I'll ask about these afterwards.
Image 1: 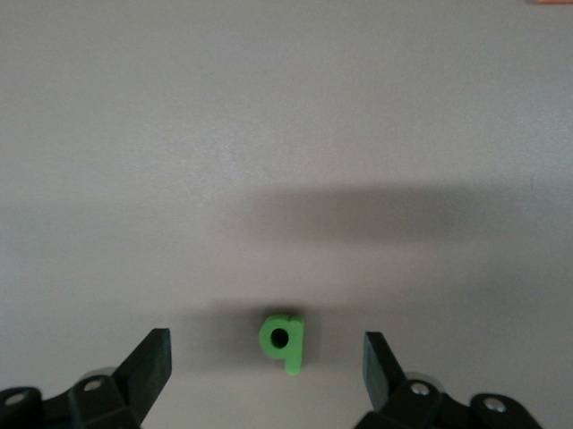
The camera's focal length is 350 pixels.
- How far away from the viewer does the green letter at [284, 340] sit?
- That's 20.1 centimetres.
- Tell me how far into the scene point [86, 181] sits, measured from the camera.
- 20.2 centimetres from the camera.
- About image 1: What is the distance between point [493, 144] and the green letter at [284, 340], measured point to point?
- About 15.7 centimetres, straight-line.
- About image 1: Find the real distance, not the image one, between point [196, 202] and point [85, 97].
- 8.8 centimetres
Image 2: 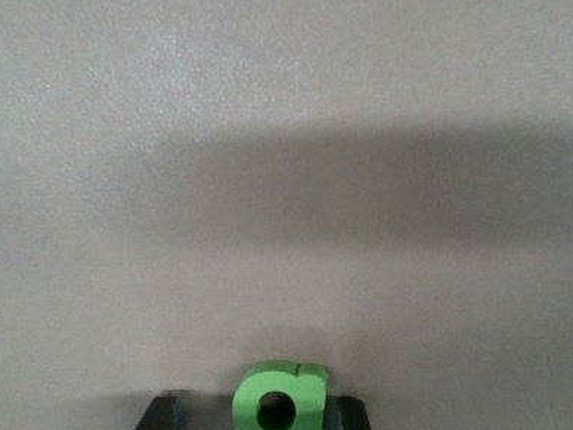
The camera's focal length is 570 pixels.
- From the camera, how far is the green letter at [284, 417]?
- Its depth is about 15.5 centimetres.
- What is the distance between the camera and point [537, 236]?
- Roughly 14.4 centimetres.
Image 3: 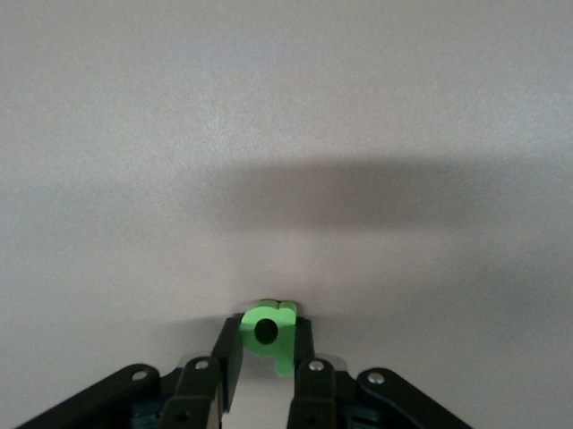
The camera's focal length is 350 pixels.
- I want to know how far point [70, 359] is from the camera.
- Depth: 16.8 centimetres.
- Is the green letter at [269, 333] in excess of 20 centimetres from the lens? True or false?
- False.
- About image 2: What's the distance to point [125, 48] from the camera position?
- It's roughly 14.5 centimetres from the lens.
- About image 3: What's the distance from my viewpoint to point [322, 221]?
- It's roughly 15.1 centimetres from the lens.
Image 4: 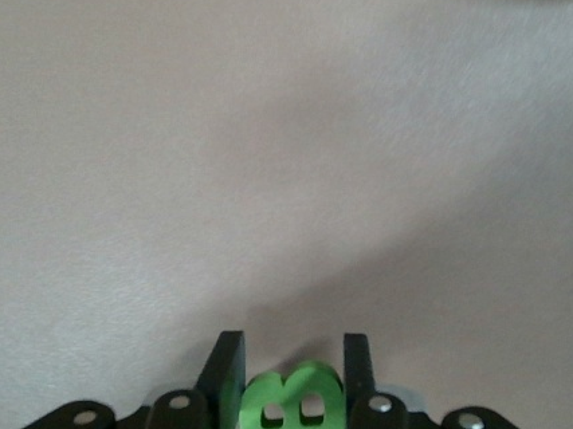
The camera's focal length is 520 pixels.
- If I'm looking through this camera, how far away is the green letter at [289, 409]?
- I'd estimate 16.1 centimetres.
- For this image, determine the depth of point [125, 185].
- Depth: 18.2 centimetres.
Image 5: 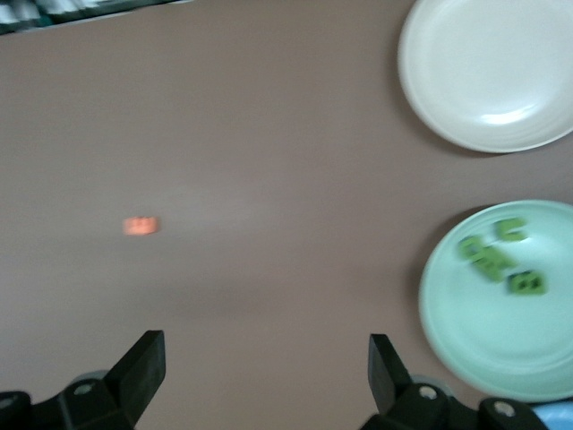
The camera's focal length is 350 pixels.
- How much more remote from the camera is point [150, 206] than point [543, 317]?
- My estimate is 8.4 centimetres.
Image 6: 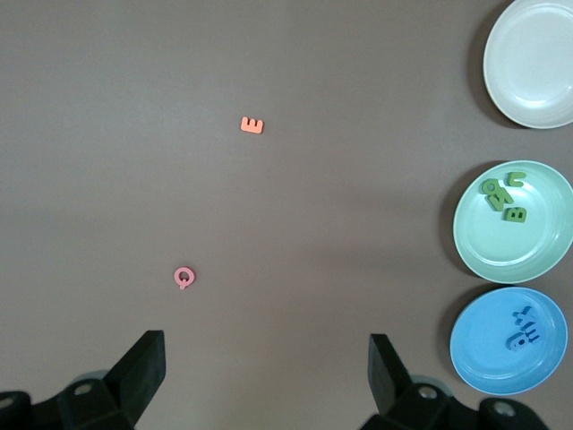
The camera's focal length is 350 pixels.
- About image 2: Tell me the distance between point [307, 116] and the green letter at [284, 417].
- Roughly 8.1 centimetres.
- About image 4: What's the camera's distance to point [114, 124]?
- The camera is 18.2 centimetres from point [114, 124].
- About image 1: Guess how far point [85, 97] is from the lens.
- Approximately 19.6 centimetres.
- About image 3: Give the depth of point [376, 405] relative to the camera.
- About 10.2 centimetres from the camera.
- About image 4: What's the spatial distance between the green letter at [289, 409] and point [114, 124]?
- Just about 11.0 centimetres.
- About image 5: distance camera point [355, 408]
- That's 39.9 centimetres.
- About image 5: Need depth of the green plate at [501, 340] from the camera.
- It's about 36.2 centimetres away.
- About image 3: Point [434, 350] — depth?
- Looks like 15.6 centimetres.
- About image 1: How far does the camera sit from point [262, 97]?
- The camera is 18.8 centimetres from point [262, 97].
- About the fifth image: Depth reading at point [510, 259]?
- Its depth is about 35.1 centimetres.
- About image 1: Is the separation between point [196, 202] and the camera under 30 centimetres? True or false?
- True.
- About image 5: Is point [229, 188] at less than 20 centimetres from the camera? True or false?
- False.
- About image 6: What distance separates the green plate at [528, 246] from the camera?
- The depth is 57.0 centimetres.
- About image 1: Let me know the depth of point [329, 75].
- Approximately 18.4 centimetres.
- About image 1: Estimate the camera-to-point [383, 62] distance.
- Maybe 18.1 centimetres.
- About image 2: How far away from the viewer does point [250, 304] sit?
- Point [250, 304] sits about 15.1 centimetres away.
